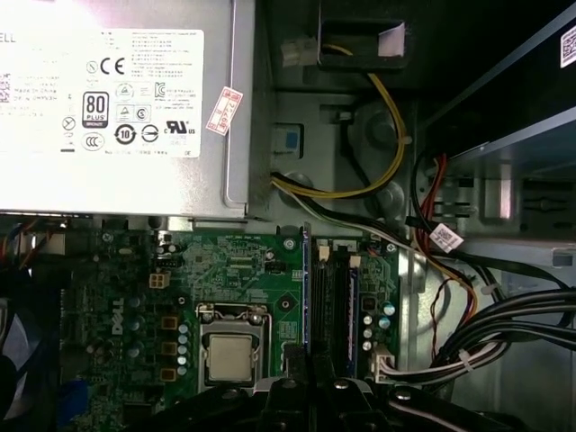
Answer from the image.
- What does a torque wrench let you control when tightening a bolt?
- How tightly it's turned
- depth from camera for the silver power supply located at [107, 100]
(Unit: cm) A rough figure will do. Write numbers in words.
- Twelve centimetres.
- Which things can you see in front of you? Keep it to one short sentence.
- I can see a power supply, a green motherboard, a processor, memory slots and bundles of cables.
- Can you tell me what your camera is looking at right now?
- I'm looking down into an opened desktop computer, with its circuit board, cables and metal casing exposed and my gripper at the bottom edge.
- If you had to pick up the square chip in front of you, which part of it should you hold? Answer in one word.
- Edges
